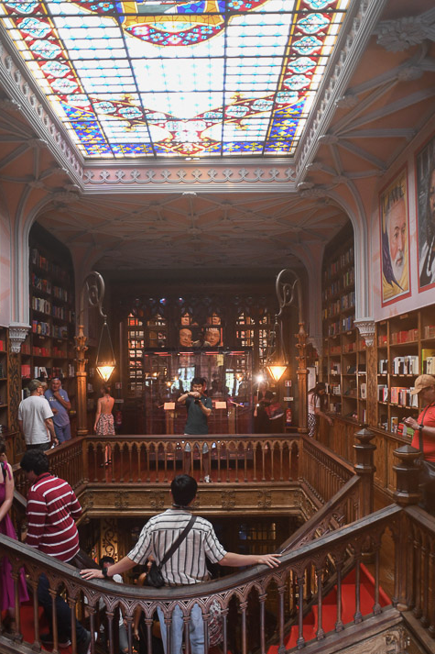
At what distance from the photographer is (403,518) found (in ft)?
10.2

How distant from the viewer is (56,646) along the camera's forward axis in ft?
10.3

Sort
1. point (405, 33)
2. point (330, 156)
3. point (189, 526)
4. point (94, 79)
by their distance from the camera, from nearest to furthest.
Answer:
point (189, 526)
point (405, 33)
point (94, 79)
point (330, 156)

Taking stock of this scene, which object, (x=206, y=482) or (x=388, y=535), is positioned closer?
(x=388, y=535)

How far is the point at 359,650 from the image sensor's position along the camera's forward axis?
10.0 ft

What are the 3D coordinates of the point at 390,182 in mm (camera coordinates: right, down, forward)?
(2468, -2027, 8081)

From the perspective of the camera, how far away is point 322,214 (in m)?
10.9

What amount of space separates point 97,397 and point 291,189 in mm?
7336

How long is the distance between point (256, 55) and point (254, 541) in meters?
7.65

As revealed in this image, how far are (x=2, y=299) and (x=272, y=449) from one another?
15.4ft

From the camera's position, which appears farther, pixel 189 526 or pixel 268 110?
pixel 268 110

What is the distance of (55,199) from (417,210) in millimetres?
5620

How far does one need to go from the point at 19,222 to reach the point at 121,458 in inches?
163

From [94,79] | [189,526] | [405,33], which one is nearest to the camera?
[189,526]

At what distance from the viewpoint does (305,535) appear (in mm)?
4430

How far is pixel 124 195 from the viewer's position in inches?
376

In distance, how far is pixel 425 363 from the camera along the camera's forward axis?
21.7 feet

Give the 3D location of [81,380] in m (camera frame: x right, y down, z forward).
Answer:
(-2.14, 0.84, 8.46)

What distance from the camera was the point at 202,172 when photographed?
9.44 m

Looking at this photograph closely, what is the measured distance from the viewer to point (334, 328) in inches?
472

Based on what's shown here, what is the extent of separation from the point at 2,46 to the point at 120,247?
7.18 m

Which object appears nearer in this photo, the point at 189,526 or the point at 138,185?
the point at 189,526

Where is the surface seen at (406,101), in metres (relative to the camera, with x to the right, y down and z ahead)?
(2.08, -2.47, 6.35)
